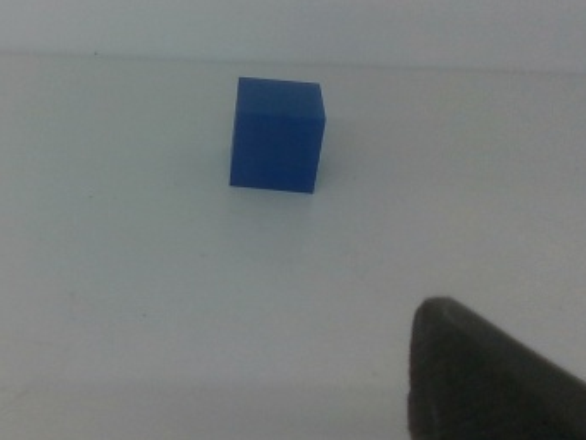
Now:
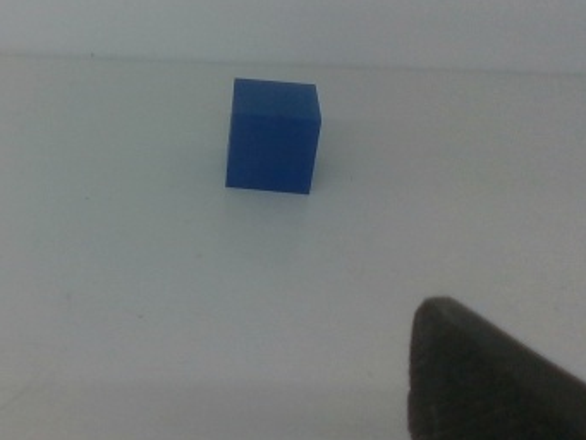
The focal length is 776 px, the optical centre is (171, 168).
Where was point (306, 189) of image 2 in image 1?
[310, 189]
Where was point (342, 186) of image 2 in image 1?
[346, 185]
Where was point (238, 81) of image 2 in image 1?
[241, 80]
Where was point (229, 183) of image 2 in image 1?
[233, 181]
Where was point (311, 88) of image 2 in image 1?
[316, 87]
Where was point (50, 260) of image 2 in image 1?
[53, 259]
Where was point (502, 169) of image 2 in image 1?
[507, 168]
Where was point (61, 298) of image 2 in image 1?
[63, 297]
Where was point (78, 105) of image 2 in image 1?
[81, 104]
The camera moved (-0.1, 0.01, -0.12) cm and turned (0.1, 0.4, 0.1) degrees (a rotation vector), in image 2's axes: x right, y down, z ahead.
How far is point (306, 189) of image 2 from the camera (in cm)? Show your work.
Match in image 1: (310, 189)
Lens distortion: small
Without the rotation = (310, 189) rotated by (-0.1, -0.4, -0.1) degrees = (304, 190)
Shift in x = 304 - 306 = -2 px, too small to triangulate
Depth: about 46.6 cm
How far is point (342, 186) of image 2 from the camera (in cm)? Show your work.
Match in image 1: (346, 185)
Lens distortion: small
Without the rotation = (346, 185) rotated by (-0.1, -0.4, -0.1) degrees = (340, 186)
Shift in x = 340 - 342 = -2 px, too small to triangulate
Depth: about 48.0 cm
